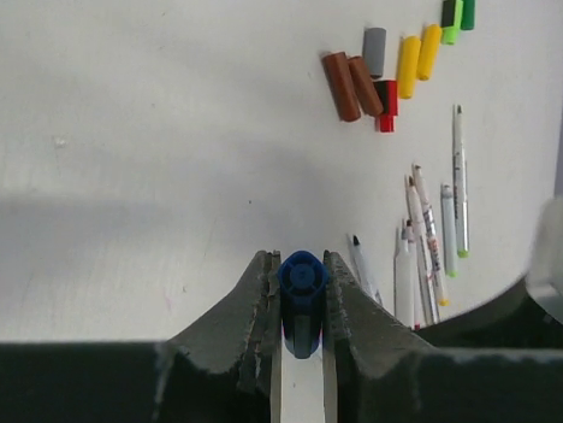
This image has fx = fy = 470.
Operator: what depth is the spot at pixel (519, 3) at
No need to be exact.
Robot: 19 in
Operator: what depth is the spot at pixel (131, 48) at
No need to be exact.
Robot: 7 in
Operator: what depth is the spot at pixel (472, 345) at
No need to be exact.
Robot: 9 in
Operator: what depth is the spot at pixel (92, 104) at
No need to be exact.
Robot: 7 in
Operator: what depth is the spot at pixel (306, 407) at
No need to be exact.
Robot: 11 in
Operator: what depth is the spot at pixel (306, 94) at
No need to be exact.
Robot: 10 in
